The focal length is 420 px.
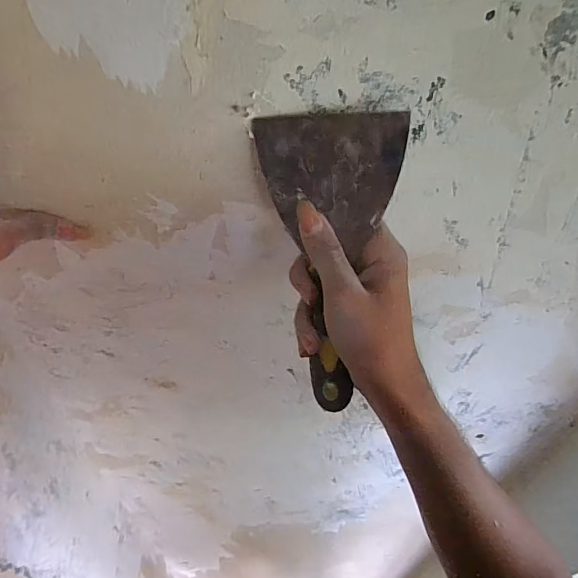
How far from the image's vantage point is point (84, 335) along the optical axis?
1.388ft

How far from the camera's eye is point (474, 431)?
57.7 centimetres

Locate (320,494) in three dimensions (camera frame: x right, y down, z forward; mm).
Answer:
(55, 355, 735)

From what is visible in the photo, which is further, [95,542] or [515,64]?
[95,542]

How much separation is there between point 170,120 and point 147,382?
311mm

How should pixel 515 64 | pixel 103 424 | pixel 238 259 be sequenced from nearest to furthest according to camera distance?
pixel 515 64 → pixel 238 259 → pixel 103 424

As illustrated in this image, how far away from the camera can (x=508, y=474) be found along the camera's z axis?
2.116 ft

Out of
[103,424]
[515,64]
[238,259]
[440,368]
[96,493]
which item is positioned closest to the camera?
[515,64]

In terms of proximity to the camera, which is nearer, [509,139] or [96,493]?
[509,139]

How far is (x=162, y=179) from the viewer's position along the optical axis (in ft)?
1.005

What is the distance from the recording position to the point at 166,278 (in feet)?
1.214

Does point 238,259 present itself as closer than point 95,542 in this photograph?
Yes

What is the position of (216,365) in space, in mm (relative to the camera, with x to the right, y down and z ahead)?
(-80, 84, 469)

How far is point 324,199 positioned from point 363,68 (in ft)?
0.272

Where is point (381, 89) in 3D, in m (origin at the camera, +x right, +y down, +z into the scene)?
(0.059, -0.127, 0.260)

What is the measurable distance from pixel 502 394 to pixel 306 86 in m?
0.446

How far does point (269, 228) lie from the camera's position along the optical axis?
0.331 m

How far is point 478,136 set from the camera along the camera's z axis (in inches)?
11.02

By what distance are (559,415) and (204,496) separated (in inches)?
21.98

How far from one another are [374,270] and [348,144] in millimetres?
82

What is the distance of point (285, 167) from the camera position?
27.8 centimetres

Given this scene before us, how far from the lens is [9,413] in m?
0.425

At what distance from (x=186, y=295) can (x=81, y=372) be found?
175 mm
